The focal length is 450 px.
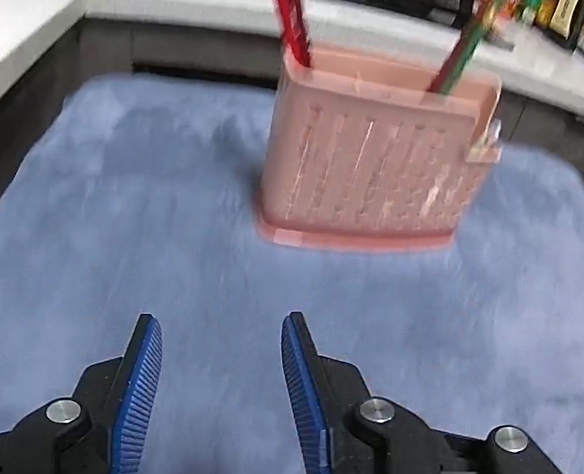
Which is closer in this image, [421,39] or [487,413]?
[487,413]

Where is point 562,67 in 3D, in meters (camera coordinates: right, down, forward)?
(0.607, -0.348, 0.815)

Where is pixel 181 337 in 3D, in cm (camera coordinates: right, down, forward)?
(-7.2, 6.8, 29.2)

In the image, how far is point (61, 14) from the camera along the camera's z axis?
0.508m

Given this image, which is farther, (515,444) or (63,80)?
(63,80)

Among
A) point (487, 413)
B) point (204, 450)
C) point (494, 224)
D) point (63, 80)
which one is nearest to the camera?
point (204, 450)

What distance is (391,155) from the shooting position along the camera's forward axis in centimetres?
31.5

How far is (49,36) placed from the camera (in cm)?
48.5

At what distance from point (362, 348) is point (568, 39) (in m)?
1.063

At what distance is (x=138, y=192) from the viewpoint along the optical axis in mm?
374

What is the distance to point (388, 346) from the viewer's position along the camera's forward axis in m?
0.323

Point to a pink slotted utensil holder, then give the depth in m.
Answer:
(374, 164), 0.319 m

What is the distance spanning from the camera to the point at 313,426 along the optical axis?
0.085 meters

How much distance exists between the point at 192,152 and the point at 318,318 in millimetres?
208

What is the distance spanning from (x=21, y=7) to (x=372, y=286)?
22.88 inches

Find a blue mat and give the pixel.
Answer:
(145, 245)

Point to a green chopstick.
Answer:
[466, 53]

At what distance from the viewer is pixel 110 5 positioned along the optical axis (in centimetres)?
58.6

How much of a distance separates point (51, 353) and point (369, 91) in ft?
0.872

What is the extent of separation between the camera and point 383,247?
387 mm
